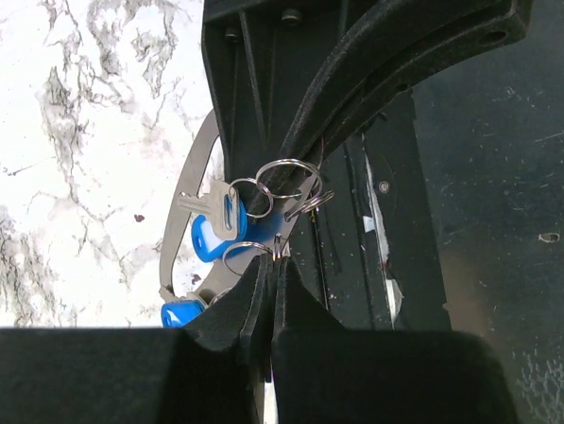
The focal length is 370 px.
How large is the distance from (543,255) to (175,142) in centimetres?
41.2

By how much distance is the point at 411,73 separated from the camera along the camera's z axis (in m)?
0.12

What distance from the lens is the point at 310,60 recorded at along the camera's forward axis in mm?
125

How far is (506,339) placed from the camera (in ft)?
1.24

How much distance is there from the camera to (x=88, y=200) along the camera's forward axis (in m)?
0.35

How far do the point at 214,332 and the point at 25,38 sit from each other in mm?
422

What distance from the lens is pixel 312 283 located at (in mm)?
370

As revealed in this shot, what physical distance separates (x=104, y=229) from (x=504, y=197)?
0.42m

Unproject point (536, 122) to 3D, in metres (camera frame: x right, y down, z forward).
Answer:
(0.294, -0.103, 0.417)

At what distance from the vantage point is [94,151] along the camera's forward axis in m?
0.36

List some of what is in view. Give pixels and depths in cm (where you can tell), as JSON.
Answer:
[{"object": "keyring", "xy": [229, 217]}, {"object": "small split rings", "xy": [267, 185]}, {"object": "keys", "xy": [214, 238], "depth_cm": 16.6}]

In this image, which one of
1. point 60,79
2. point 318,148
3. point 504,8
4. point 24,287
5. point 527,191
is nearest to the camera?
point 504,8

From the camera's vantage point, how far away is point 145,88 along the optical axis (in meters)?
0.37

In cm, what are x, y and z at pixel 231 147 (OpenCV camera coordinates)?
(-2.0, -2.7, 15.3)

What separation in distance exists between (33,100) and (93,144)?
0.07 m

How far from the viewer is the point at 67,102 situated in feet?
1.19

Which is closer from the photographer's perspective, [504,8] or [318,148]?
[504,8]

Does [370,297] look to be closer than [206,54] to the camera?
No
